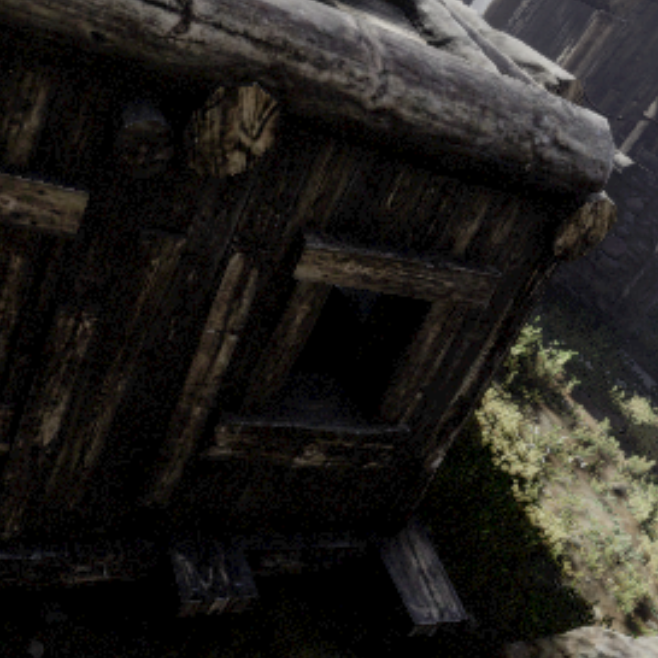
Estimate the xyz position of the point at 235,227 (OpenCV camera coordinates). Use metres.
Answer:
(-0.44, -0.48, 3.46)

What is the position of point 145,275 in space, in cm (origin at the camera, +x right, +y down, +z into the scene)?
(-83, -25, 338)

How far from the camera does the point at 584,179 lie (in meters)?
4.19

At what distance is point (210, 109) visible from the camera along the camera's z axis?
9.74 ft

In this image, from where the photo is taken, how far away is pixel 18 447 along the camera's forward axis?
361 centimetres

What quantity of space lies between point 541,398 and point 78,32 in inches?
329

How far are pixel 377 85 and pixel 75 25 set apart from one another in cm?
129

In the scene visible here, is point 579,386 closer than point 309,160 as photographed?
No

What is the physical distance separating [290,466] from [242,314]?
117cm

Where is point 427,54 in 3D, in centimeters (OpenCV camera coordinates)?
(43, -126, 345)

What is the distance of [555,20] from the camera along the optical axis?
14.7 m

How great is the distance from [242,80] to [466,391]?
2669 mm

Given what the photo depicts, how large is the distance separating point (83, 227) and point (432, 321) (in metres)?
2.07

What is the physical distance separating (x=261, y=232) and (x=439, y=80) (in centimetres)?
106

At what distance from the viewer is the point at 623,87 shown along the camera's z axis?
1315 cm

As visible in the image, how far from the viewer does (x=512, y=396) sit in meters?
9.62

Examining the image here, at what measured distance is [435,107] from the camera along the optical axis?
136 inches

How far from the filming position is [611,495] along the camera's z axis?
28.8 ft

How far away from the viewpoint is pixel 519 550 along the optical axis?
6.88 metres
